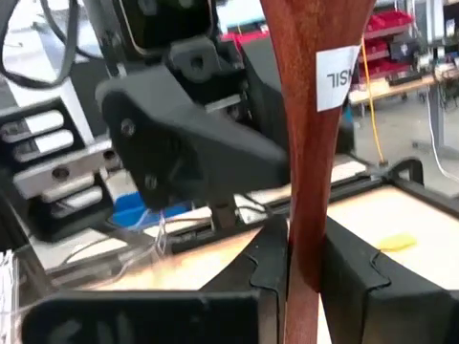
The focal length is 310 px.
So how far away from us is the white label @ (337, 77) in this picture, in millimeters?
68 millimeters
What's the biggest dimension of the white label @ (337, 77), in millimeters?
12 millimeters
